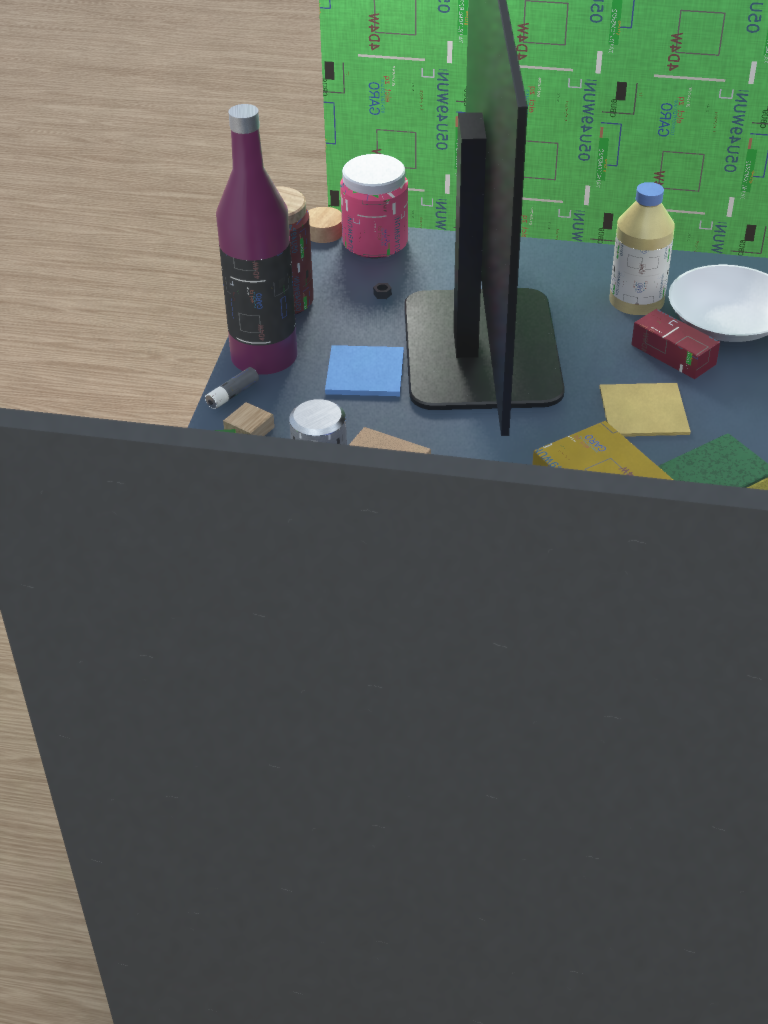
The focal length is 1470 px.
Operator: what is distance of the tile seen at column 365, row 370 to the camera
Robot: 164cm
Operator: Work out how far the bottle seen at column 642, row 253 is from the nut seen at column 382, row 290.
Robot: 31cm
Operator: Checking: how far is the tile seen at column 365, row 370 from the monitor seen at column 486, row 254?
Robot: 21cm
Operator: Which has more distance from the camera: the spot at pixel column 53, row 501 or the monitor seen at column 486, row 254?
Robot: the monitor seen at column 486, row 254
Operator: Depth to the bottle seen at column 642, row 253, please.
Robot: 167cm
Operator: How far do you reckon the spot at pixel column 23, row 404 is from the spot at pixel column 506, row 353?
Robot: 146cm
